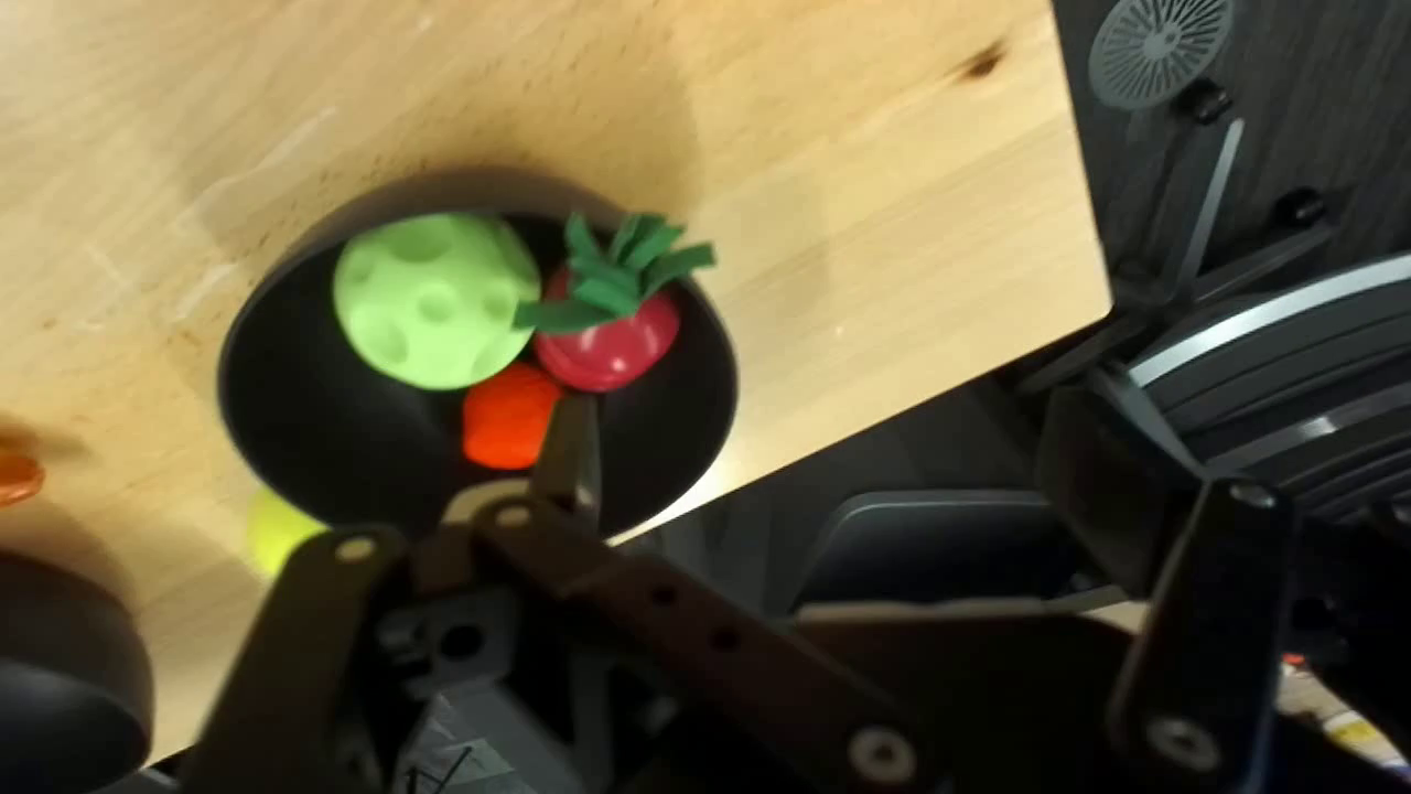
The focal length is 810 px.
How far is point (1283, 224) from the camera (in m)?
1.524
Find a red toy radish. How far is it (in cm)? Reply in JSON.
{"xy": [604, 318], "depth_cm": 24.5}
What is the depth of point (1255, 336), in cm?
109.6
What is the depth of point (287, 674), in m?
0.081
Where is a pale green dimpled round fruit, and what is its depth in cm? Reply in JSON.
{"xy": [438, 274], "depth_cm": 24.8}
